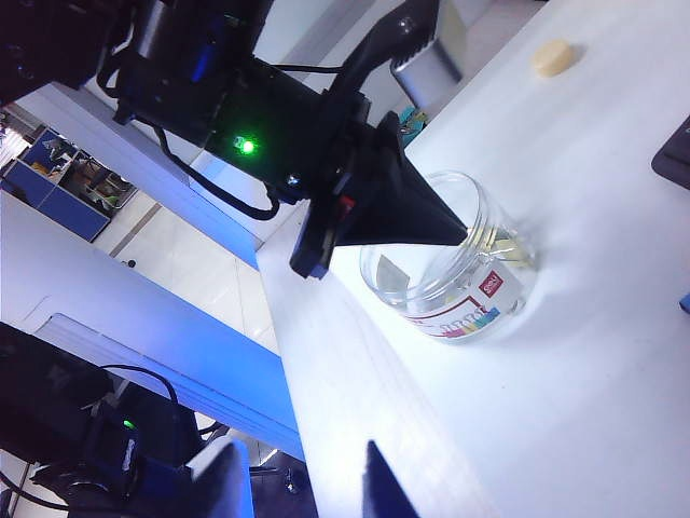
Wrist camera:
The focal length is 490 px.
Am I right that the spot at pixel 389,233 is closer to the camera than the spot at pixel 385,247, or not?
yes

What's the as-the-crow-flies distance from the box at 453,271 to the spot at pixel 311,422 (inches)? Roughly is fine.
10 inches

Looking at this photo, what's the depth of the box at 453,271 (inches)? Roughly is fine.
11 inches

The spot at pixel 370,142 or the spot at pixel 311,422, which one's closer?
the spot at pixel 370,142

